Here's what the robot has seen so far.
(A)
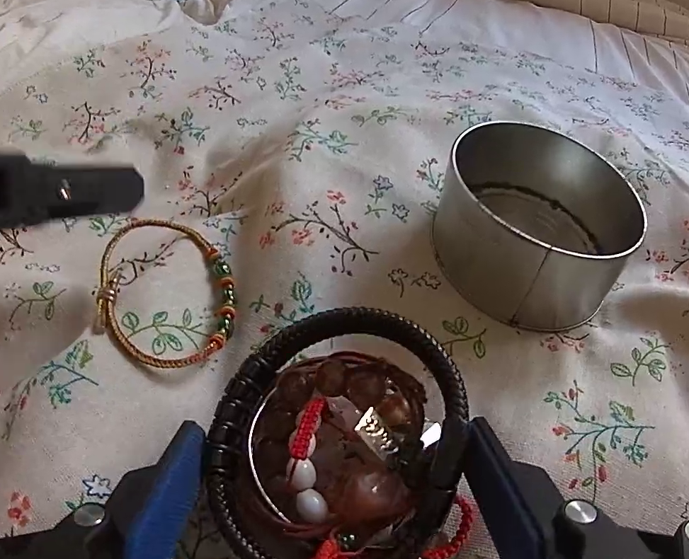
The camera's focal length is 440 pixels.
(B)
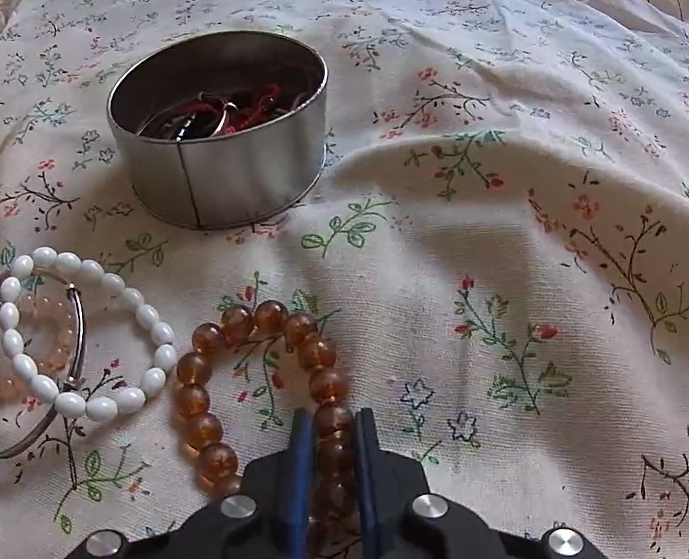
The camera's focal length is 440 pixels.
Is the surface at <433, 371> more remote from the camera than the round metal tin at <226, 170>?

No

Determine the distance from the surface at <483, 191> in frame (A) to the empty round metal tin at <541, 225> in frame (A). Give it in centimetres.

Approx. 3.7 cm

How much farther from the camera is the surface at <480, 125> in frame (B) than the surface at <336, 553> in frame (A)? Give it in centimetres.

9.2 cm

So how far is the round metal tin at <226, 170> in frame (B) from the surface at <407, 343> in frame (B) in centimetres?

Approx. 9.3 cm

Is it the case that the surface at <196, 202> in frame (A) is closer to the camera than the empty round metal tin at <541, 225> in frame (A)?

No

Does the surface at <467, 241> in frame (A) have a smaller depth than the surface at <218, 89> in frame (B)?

Yes

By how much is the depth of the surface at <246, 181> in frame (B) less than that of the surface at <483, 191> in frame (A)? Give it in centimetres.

6.2 cm

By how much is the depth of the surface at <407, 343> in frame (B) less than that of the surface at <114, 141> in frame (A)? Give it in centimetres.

13.8 cm

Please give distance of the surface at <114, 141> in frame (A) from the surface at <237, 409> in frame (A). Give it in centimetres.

Approx. 24.9 cm

